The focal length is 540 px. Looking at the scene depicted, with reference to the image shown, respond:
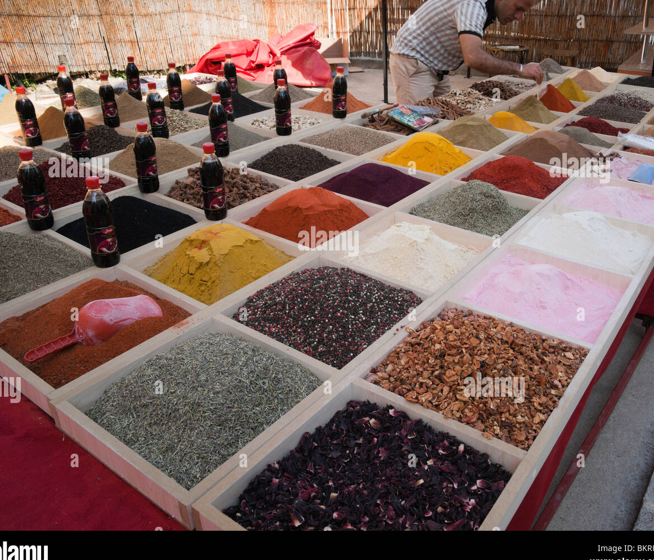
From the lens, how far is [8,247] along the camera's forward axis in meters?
1.99

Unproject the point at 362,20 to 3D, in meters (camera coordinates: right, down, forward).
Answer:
(0.62, -4.47, 9.17)

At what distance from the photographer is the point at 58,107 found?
4.10 m

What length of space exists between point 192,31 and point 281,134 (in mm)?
4977

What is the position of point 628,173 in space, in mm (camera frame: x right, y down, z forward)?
(1622, -571, 2870)

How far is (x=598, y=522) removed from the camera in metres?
1.96

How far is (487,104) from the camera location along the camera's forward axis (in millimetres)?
4088

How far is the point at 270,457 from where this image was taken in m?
1.26

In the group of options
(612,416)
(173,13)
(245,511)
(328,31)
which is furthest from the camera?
(328,31)

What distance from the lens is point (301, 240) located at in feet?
7.19

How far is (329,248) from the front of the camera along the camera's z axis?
2144 mm

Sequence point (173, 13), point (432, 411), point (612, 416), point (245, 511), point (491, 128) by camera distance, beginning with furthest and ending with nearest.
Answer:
point (173, 13) > point (491, 128) > point (612, 416) > point (432, 411) > point (245, 511)

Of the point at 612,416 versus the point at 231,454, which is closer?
the point at 231,454

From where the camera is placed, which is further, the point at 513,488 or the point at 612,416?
the point at 612,416

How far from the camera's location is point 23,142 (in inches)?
130

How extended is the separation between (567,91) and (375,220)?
2.99 m

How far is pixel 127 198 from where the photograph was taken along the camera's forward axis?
8.08 ft

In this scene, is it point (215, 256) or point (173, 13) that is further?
point (173, 13)

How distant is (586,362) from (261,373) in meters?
0.91

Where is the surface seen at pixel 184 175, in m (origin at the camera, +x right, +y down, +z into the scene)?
(-0.74, -0.54, 2.78)

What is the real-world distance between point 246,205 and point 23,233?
0.92 m

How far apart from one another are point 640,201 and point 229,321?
2074mm

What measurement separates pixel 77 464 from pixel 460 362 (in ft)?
3.28
